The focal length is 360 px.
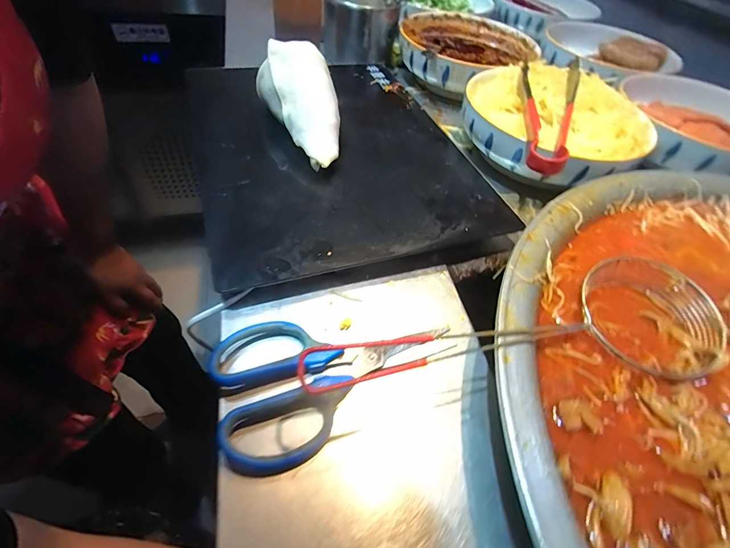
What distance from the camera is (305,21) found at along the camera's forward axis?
491 millimetres

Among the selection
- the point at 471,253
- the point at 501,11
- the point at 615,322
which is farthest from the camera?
the point at 501,11

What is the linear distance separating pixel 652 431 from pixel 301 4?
59.1cm

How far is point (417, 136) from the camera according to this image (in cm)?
45.5

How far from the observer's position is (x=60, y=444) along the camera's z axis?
45.8 centimetres

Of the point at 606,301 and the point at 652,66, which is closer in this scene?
the point at 606,301

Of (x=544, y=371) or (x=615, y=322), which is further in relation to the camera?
(x=615, y=322)

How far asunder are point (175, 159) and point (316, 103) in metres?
0.833

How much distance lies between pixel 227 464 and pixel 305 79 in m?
0.373

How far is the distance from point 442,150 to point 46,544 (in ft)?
1.650

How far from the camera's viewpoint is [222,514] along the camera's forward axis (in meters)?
0.208

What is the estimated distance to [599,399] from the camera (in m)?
0.237

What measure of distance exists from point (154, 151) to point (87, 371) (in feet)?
2.449

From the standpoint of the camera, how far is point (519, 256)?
0.292 metres

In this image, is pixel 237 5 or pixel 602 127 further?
pixel 237 5

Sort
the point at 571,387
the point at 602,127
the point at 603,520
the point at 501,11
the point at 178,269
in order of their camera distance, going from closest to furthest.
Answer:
the point at 603,520 → the point at 571,387 → the point at 602,127 → the point at 501,11 → the point at 178,269

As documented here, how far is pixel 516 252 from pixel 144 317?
1.903ft

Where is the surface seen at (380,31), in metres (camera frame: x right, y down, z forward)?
(0.025, -0.403, 0.597)

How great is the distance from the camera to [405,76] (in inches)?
24.59

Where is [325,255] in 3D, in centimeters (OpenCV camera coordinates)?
(-3.4, -1.6, 31.0)

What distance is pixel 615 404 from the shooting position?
0.772 ft

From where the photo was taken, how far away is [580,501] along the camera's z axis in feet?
0.643

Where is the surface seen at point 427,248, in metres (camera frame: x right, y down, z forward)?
(0.058, -0.024, 0.335)
